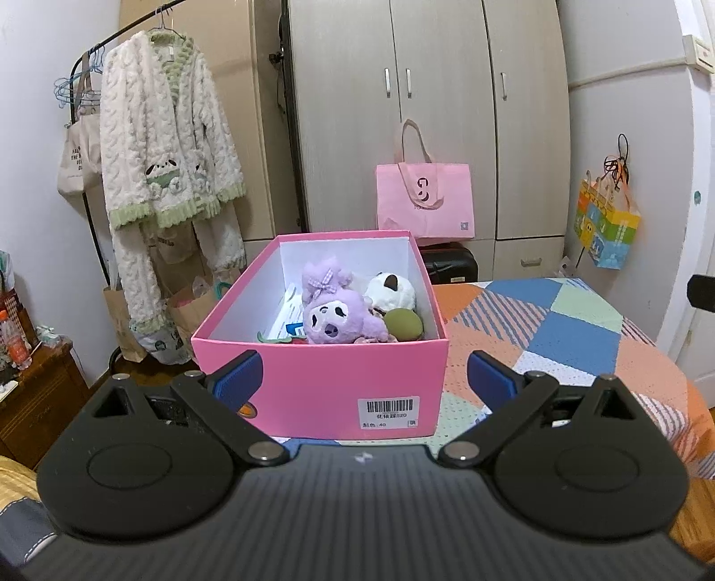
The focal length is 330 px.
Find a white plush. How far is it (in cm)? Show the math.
Position in the image: (391, 291)
Opposite edges: (386, 272), (391, 309)
Size in the image = √((391 − 386)² + (309 − 272)²) = 37 px
True size ≈ 4.7 cm
Depth = focal length × true size ÷ size in the image = 330 × 4.7 ÷ 37 = 41.9 cm
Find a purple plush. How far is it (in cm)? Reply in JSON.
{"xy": [333, 320], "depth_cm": 34.1}
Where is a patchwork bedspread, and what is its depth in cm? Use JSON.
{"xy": [577, 340], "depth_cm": 37.1}
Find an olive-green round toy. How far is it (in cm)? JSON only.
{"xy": [403, 325], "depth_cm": 36.4}
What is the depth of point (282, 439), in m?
0.27
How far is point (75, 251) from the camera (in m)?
1.02
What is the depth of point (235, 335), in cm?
32.6
